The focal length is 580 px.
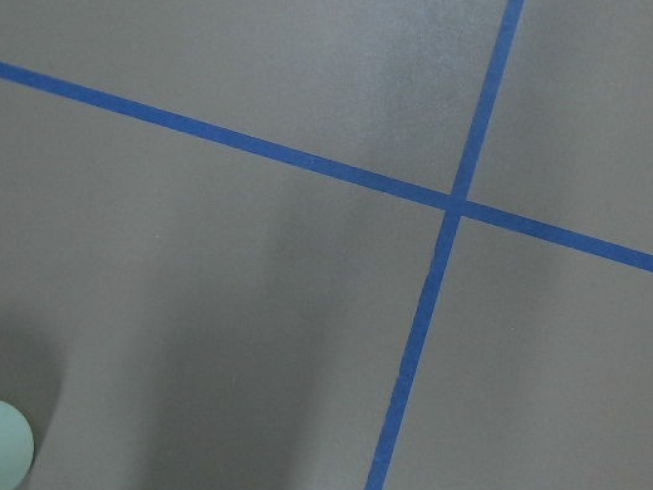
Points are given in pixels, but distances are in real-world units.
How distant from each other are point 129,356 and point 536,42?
0.32 metres

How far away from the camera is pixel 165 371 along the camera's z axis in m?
0.34

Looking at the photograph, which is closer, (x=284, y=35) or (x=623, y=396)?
(x=623, y=396)

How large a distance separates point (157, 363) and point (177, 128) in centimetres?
14.5

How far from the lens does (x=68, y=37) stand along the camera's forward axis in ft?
1.22

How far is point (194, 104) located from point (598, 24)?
0.856 feet

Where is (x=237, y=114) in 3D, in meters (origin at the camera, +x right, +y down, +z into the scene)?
(-0.055, -0.081, 0.364)

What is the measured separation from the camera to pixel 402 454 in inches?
13.29

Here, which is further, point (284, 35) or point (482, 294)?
point (284, 35)

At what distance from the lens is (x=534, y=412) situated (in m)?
0.34

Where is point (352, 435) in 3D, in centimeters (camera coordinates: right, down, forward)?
(1.5, 11.2, 33.9)

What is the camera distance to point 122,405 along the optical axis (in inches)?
13.51

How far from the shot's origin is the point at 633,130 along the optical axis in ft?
1.18

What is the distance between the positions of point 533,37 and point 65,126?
0.981 ft

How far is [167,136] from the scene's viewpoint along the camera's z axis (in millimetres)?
363

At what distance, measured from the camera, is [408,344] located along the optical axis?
0.34 m

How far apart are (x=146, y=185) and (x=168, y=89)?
0.06 meters

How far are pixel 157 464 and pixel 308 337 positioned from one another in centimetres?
11.5

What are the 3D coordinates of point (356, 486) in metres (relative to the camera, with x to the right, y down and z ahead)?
(0.017, 0.141, 0.336)

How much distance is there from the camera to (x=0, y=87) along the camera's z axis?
0.37 metres
